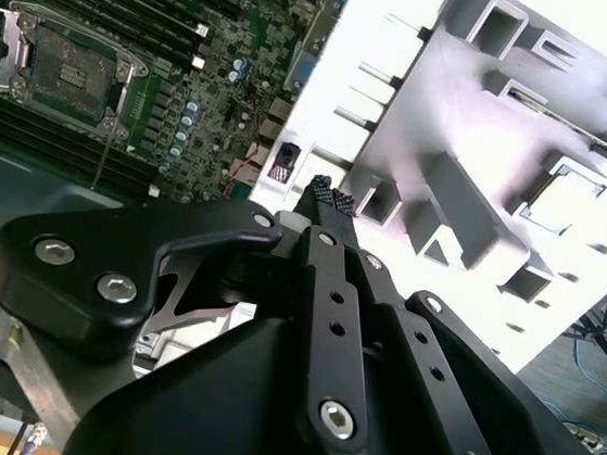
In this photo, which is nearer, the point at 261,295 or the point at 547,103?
the point at 261,295

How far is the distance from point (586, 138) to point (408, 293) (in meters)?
0.211

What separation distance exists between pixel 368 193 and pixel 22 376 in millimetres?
299

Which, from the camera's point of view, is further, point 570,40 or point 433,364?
point 570,40

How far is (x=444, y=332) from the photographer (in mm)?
109

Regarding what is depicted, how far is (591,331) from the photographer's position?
1131 mm

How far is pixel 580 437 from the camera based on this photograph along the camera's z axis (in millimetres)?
1856

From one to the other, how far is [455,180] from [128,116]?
0.263 metres

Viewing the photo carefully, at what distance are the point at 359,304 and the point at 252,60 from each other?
0.259 m

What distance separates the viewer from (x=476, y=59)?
33.3 centimetres

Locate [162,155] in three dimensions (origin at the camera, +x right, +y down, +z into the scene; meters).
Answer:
(-0.118, -0.060, 0.358)

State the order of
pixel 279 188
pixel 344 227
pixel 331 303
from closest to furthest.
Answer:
pixel 331 303
pixel 344 227
pixel 279 188

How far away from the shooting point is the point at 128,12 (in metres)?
0.303

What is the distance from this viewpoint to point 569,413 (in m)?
1.803

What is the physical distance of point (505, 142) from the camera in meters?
0.366

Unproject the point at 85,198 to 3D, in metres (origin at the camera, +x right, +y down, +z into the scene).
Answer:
(-0.191, -0.026, 0.370)

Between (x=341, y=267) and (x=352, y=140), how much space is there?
0.907 feet

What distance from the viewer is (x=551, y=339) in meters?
0.486

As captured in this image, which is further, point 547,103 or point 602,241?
point 602,241

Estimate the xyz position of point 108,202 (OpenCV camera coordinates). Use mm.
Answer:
(-174, -22, 378)

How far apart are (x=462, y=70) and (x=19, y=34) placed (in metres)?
0.329

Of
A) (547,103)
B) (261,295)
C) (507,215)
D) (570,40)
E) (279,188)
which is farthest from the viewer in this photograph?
(507,215)

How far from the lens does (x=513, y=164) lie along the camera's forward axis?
375 millimetres
